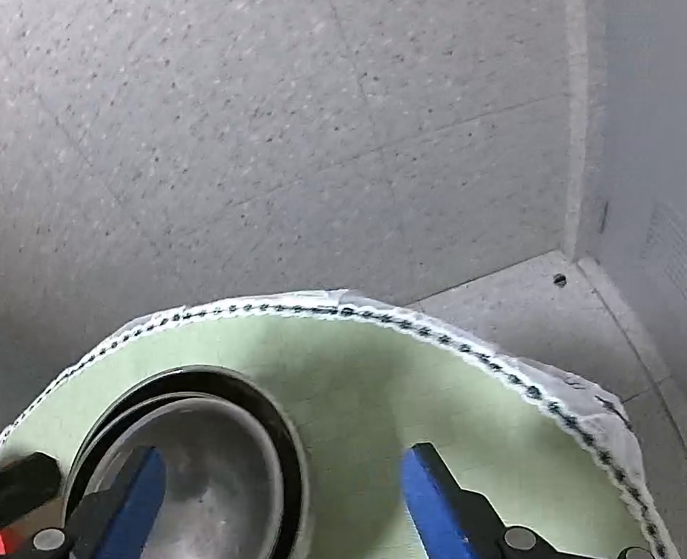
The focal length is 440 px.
Prompt: Which is further into the scene, the surface at (177, 289) or the surface at (467, 68)?
Response: surface at (177, 289)

Prompt: Which is further into the scene, the surface at (289, 229) or the surface at (539, 272)?
Response: surface at (539, 272)

Prompt: Which is further into the scene, the surface at (21, 131) or the surface at (173, 205)?
Response: surface at (173, 205)

Prompt: How far away from the viewer does the surface at (151, 116) sit (millimeters)? Just the number.
Response: 777

